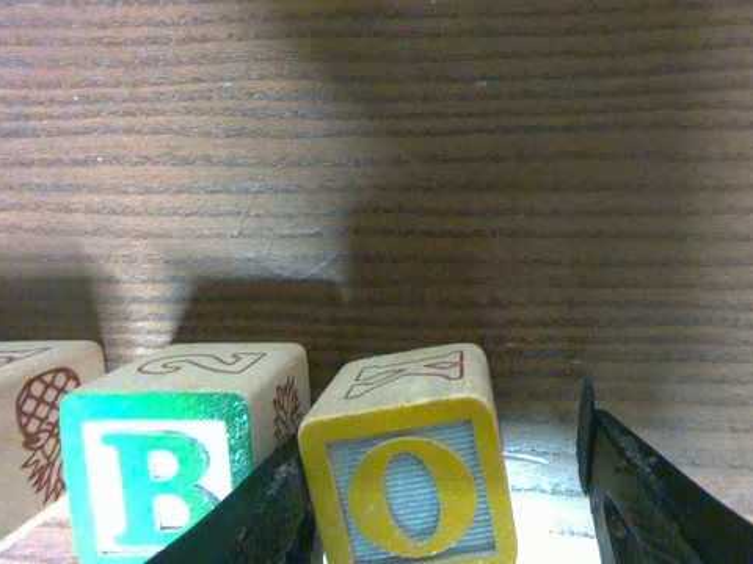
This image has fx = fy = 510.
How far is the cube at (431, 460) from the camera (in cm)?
7.8
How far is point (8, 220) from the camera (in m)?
0.10
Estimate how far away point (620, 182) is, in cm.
9.8
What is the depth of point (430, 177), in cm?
9.9
